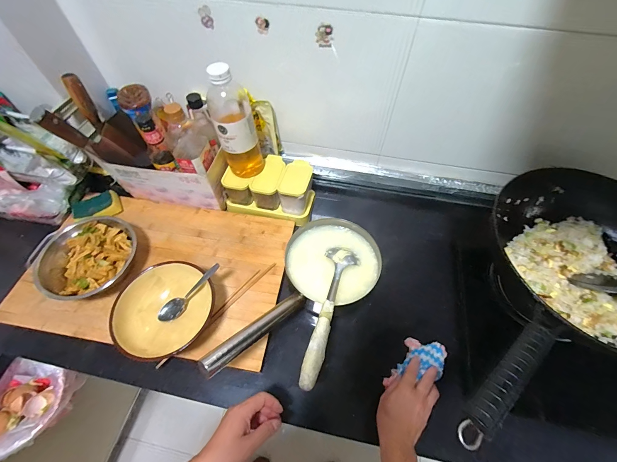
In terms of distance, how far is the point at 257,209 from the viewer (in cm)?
69.9

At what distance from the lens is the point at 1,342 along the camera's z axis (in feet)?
1.823

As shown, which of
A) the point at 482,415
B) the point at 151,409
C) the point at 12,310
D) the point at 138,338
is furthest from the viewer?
the point at 151,409

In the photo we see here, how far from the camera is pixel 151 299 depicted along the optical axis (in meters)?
0.554

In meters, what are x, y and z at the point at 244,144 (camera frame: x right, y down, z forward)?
(-0.133, -0.178, 0.580)

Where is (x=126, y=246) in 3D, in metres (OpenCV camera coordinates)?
(-0.387, 0.033, 0.598)

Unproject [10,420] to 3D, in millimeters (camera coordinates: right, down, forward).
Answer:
(-584, 372, 551)

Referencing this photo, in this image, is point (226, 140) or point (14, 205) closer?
point (226, 140)

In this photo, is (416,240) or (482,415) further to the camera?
(416,240)

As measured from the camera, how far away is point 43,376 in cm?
59.1

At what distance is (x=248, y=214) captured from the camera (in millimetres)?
695

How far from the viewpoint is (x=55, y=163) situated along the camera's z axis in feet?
2.017

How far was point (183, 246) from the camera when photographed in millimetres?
654

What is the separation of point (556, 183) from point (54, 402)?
1052 millimetres

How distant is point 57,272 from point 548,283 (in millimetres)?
925

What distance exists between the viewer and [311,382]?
0.399 metres

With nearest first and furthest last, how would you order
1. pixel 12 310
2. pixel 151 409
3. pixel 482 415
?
pixel 482 415
pixel 12 310
pixel 151 409

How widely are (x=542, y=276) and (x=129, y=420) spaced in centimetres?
139.0

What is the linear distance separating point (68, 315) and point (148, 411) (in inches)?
30.47

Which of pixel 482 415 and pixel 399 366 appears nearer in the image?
pixel 482 415

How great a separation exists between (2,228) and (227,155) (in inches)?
25.38

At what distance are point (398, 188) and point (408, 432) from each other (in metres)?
0.534

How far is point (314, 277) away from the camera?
577 millimetres
